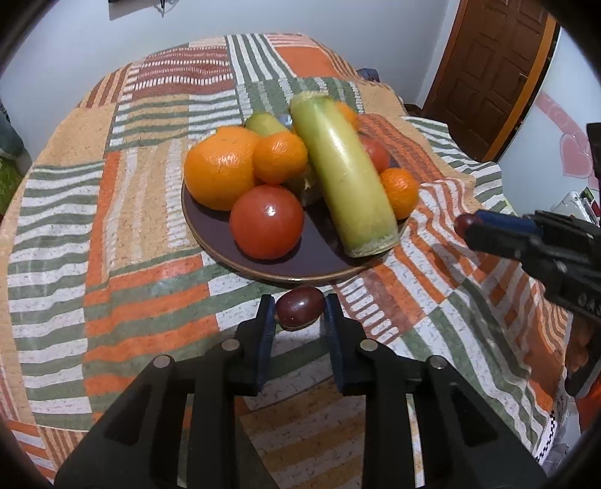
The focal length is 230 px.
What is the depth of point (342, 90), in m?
0.341
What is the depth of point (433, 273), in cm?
14.8
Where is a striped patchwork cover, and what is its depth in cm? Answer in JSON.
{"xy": [107, 284], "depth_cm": 13.0}
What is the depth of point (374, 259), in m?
0.146
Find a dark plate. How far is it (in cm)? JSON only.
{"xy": [318, 260], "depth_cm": 14.6}
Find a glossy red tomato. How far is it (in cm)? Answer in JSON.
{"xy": [268, 216], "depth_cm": 12.7}
